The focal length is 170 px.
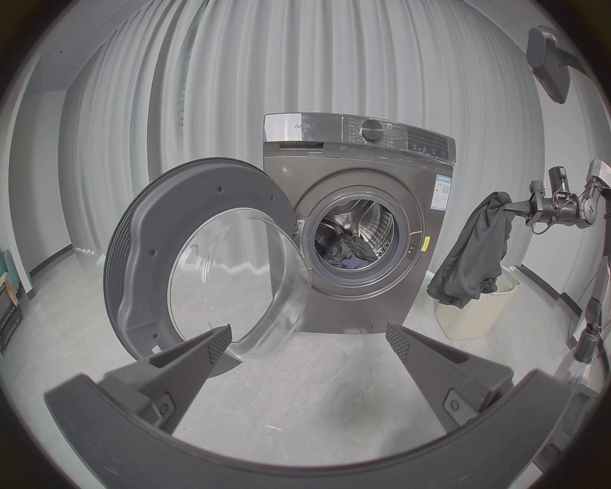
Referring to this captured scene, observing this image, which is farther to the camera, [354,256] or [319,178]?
[354,256]

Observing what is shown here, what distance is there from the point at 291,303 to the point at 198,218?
11.47 inches

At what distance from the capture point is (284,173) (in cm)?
44.2

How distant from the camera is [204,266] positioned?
229mm

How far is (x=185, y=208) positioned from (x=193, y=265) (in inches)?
3.17

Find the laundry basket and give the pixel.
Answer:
[477, 315]

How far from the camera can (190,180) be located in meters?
0.183

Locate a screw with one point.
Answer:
(453, 405)

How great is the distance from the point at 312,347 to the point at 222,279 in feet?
1.861

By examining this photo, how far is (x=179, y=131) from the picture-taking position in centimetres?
75.3

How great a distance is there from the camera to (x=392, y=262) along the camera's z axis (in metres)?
0.534

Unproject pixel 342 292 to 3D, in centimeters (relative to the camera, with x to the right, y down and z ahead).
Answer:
(13.7, 18.4, 59.5)

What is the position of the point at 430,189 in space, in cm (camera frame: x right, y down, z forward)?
(38.5, -16.5, 41.8)

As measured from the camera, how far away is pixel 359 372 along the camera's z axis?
53.1 centimetres

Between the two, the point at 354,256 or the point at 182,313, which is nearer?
the point at 182,313

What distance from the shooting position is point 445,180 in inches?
15.74

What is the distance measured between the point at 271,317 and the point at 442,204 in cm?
61.9

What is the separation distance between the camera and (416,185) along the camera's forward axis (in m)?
0.419

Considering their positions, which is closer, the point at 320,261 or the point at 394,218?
the point at 394,218

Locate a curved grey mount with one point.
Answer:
[305, 472]
